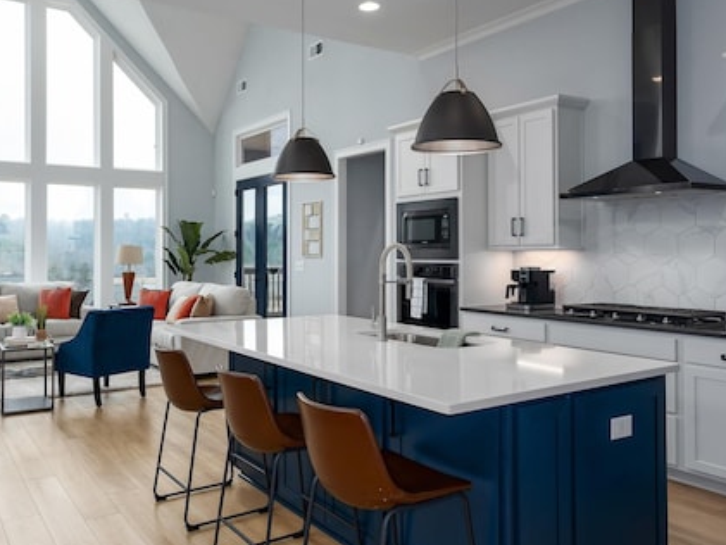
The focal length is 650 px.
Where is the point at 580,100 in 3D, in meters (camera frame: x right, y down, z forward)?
(1.47, -1.17, 4.52)

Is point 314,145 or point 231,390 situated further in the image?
point 314,145

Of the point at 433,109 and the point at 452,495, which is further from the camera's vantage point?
the point at 433,109

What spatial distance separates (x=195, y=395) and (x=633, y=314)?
254cm

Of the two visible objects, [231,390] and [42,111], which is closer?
[231,390]

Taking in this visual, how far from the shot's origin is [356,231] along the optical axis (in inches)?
285

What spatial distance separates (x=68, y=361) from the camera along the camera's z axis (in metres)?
5.48

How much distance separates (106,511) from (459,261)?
292 centimetres

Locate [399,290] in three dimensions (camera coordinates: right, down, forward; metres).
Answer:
(0.30, 0.15, 5.56)

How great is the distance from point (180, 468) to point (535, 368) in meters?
2.40

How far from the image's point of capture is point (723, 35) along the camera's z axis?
3.90 m

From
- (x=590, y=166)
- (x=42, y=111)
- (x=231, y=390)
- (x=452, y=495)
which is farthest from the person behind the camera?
(x=42, y=111)

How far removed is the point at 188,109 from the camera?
996 cm

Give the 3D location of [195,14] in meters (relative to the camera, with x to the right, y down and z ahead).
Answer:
(-2.18, -3.36, 8.33)

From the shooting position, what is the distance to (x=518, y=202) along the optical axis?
15.4 ft

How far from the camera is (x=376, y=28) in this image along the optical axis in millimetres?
5288

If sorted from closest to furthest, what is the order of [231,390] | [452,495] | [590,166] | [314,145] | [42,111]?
[452,495], [231,390], [314,145], [590,166], [42,111]

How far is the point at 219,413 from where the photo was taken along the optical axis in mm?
5227

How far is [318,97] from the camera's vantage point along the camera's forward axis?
7519mm

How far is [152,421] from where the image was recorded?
4.95 meters

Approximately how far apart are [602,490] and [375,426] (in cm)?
87

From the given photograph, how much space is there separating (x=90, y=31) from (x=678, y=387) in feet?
29.7

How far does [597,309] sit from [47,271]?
25.1 ft
